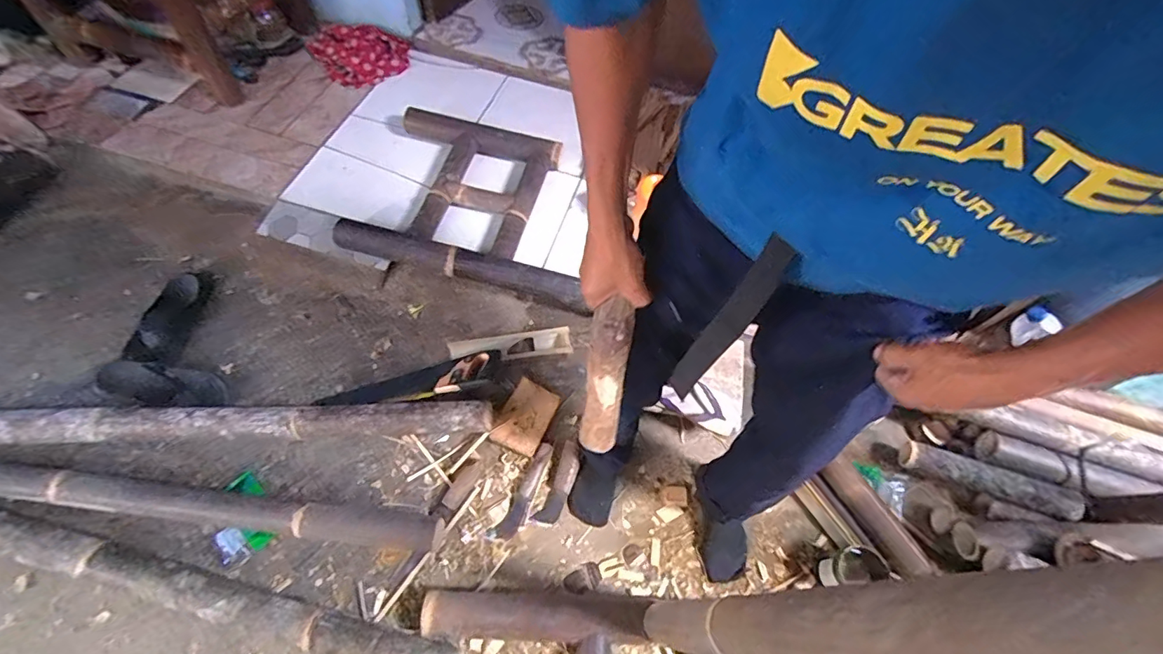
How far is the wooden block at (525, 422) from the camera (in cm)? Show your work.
Edges: (540, 385), (507, 449)
Physical size ≈ 17.4 cm
Size in the image = √((540 - 507)² + (449 - 385)²) = 72 px
Focal length ≈ 490 px
Depth = focal length · physical size / size in the image = 490 · 17.4 / 72 = 118.4 cm
